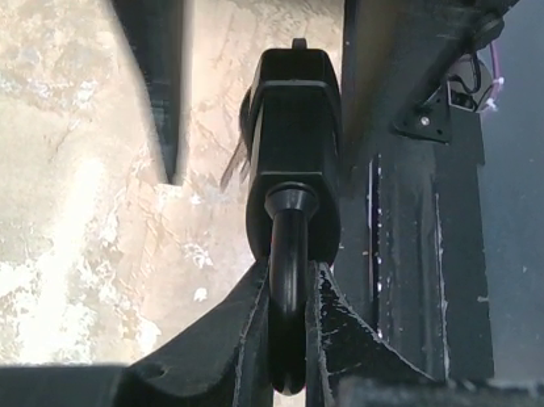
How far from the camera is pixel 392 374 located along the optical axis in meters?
0.072

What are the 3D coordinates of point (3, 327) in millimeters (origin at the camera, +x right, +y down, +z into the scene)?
(-175, 81, 354)

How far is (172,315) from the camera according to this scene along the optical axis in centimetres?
38.6

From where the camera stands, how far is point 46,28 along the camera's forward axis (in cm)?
44.7

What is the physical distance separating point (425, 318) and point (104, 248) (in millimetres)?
268

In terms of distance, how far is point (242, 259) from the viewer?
41.8cm

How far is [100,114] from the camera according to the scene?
1.412 ft

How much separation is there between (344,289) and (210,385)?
0.375 m

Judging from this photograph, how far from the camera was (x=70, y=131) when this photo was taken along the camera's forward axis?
16.47 inches

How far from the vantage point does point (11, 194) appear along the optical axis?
38.8 cm

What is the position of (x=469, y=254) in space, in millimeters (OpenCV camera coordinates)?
(188, 48, 473)

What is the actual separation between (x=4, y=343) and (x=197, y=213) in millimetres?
158

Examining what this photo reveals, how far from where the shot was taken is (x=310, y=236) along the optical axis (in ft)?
0.442

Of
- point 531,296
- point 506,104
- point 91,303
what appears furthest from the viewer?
point 506,104

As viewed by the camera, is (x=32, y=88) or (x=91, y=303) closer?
(x=91, y=303)

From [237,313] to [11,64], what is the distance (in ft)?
1.320

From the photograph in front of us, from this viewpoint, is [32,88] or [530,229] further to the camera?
[530,229]

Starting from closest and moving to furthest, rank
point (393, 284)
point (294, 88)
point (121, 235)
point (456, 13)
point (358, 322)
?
point (358, 322), point (456, 13), point (294, 88), point (121, 235), point (393, 284)

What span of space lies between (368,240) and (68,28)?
1.051ft

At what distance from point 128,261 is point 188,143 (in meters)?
0.113

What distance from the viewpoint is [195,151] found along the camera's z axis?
1.449ft

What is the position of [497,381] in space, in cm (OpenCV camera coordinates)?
(19.4, 15.4, 42.8)

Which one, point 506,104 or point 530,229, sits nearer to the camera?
point 530,229
